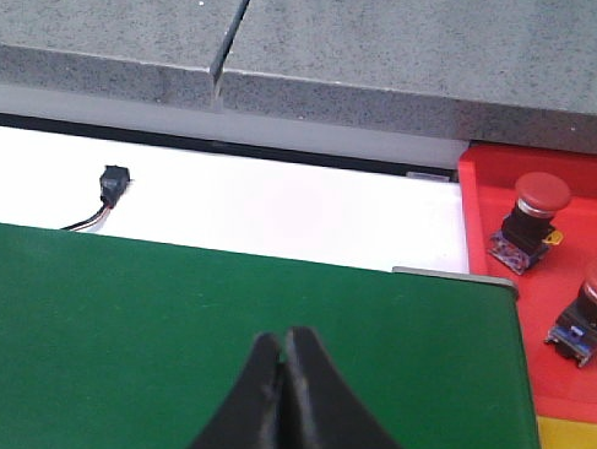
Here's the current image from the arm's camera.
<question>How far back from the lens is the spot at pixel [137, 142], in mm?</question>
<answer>around 564 millimetres</answer>
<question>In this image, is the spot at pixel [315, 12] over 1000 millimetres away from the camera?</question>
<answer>no</answer>
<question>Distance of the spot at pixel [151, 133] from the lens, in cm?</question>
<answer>around 57 centimetres</answer>
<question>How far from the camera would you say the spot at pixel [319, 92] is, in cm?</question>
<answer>around 49 centimetres</answer>
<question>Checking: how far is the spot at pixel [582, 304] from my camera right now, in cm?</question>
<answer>around 40 centimetres</answer>
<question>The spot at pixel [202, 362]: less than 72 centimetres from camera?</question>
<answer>yes</answer>
